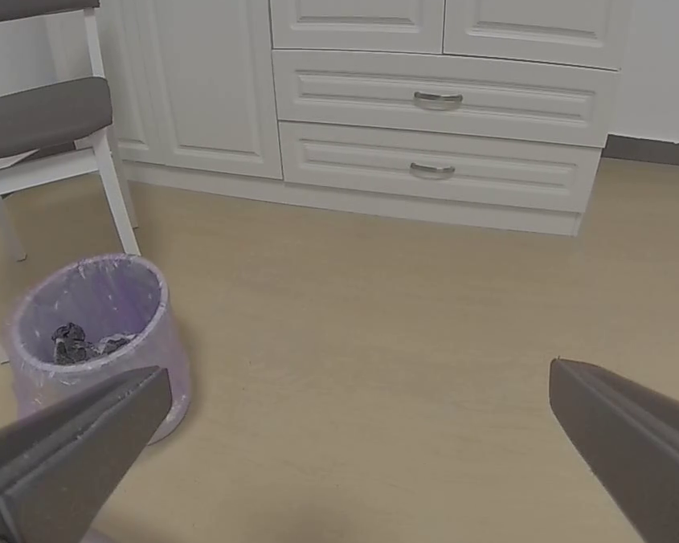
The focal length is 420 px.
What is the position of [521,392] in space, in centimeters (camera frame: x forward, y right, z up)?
(69.6, 30.8, -21.9)

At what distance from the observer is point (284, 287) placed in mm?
928

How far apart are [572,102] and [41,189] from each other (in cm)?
164.3

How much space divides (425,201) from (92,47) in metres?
0.898

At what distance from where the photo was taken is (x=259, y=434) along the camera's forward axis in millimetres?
667

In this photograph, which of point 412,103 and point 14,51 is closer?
point 412,103

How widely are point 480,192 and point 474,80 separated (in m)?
0.285

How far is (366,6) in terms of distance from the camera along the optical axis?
2.500 ft

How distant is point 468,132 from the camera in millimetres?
888

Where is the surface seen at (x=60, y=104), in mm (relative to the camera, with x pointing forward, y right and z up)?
(630, -513, 275)

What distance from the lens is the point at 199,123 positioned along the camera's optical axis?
3.511 ft

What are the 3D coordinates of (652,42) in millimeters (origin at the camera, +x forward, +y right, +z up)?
(1038, 1067, 708)

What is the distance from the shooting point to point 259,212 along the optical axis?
45.70 inches

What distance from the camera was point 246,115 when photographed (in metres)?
1.016

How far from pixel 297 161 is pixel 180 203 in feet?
1.315

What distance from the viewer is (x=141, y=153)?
1.201 metres

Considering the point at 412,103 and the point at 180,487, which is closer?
the point at 180,487

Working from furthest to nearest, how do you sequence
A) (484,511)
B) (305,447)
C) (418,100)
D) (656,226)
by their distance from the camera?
(656,226) > (418,100) > (305,447) > (484,511)

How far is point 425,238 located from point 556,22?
0.594m

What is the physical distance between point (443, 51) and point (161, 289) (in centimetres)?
71.1

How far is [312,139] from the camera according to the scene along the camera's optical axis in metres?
1.011

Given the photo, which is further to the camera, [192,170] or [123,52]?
[192,170]

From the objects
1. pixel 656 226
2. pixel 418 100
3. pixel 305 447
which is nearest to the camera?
pixel 305 447
